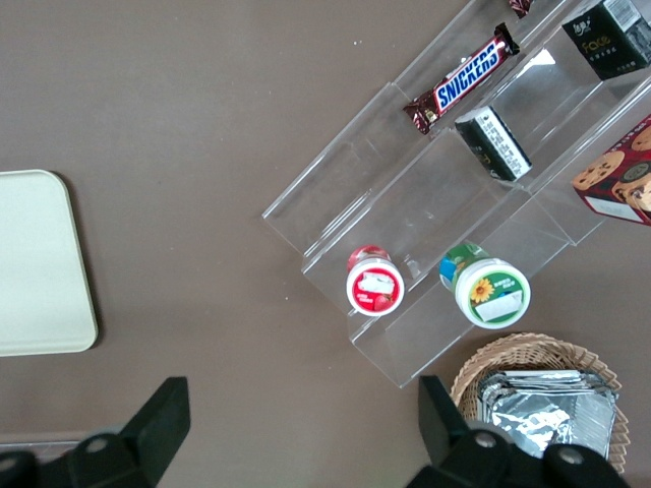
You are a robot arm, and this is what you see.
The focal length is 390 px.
- more remote of the green gum at (490, 291) and the red canister at (375, 284): red canister
- the cream tray at (36, 264) depth from viewpoint (cm): 55.6
- farther from viewpoint pixel (464, 182) vs pixel (203, 265): pixel (203, 265)
- pixel (215, 115) camera distance (cm): 50.7
- camera-to-pixel (80, 291) distance (cm): 56.1
